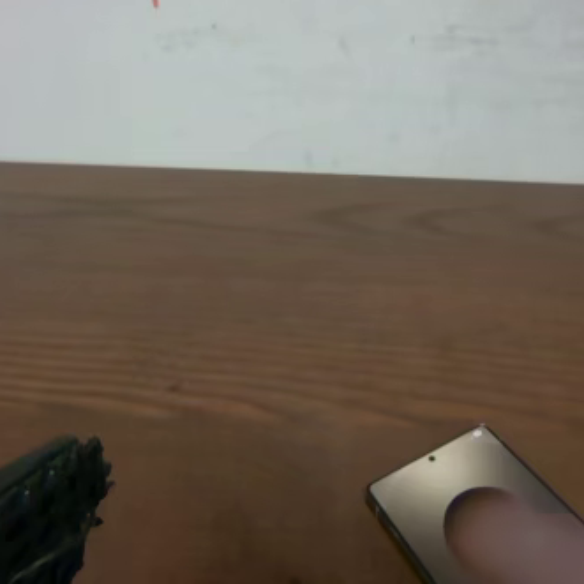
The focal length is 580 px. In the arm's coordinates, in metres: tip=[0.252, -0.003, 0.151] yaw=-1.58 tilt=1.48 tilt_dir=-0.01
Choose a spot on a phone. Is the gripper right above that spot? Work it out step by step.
Phone: pixel (482, 524)
Going straight down, the gripper lands: below the image
Error right in the image ≈ 0.061 m
Error up in the image ≈ 0.098 m
Image right, in the arm's axes = (cos(yaw), sin(yaw)) = (cos(-1.58), sin(-1.58)) = (-0.009, -1.000)
Image up, in the arm's axes = (-sin(yaw), cos(yaw)) = (1.000, -0.009)
Move = error right × image right + error up × image up = 0.061 × (-0.009, -1.000) + 0.098 × (1.000, -0.009) = (0.097, -0.062) m
Target = tip + move = (0.252, -0.003) + (0.097, -0.062) = (0.349, -0.065) m
Length of the move = √(0.097² + (-0.062)²) = 0.115 m
Lined up (within 0.02 m)? 0.115 ≥ 0.02, so no
